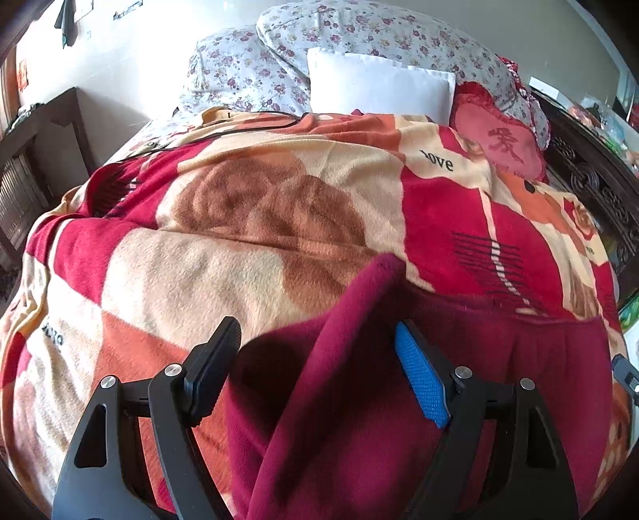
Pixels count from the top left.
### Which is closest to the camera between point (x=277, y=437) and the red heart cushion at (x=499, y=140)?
point (x=277, y=437)

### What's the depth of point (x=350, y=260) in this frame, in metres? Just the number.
0.184

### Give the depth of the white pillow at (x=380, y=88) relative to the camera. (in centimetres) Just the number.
45.6

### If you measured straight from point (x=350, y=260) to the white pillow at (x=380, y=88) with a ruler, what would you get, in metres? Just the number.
0.502

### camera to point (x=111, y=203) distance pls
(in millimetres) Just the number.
245

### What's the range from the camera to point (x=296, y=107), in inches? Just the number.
21.5

